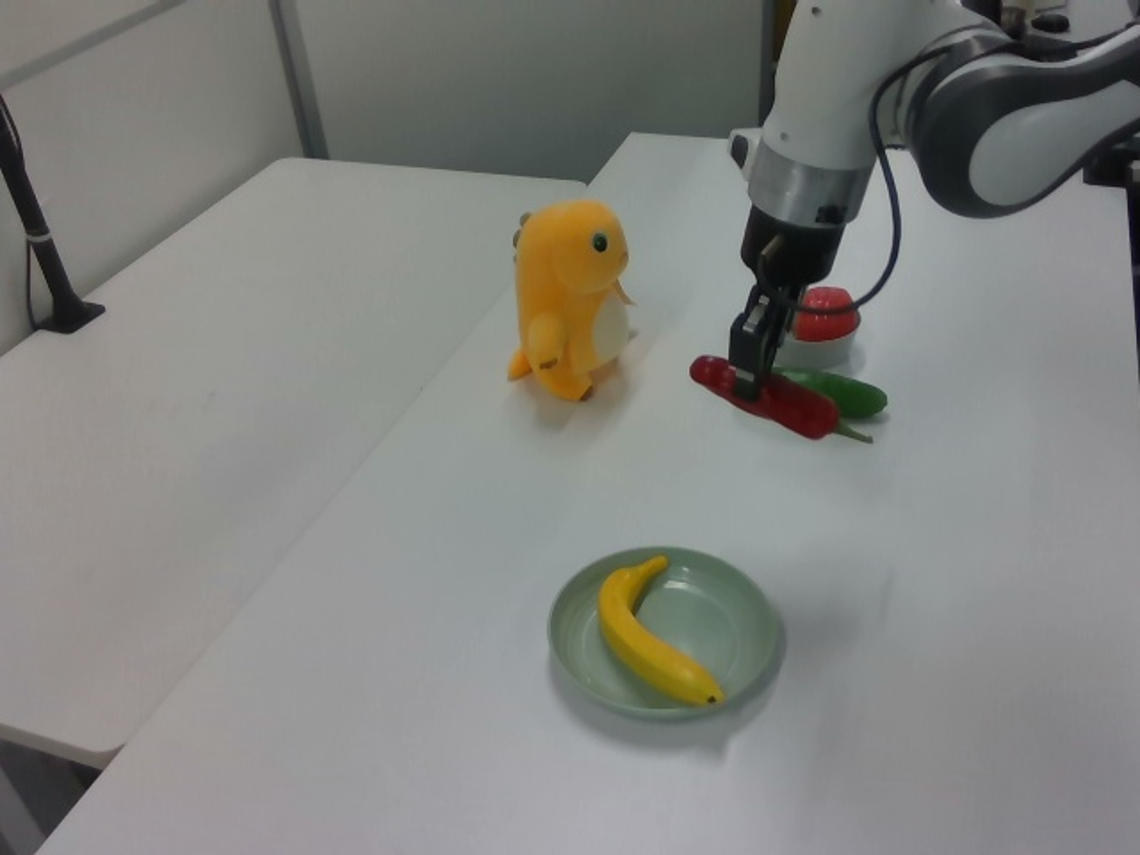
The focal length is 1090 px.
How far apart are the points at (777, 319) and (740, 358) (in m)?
0.044
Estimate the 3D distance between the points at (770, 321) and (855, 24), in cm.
24.1
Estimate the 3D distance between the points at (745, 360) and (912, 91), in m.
0.247
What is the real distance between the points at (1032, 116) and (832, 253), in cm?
19.7
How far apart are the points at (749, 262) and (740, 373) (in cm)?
10.4
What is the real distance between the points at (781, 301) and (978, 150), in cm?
21.7
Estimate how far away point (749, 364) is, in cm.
89.4
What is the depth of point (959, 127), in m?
0.692
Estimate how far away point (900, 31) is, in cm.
72.8
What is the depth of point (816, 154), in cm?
77.7
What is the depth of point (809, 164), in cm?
78.5
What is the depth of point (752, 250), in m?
0.853
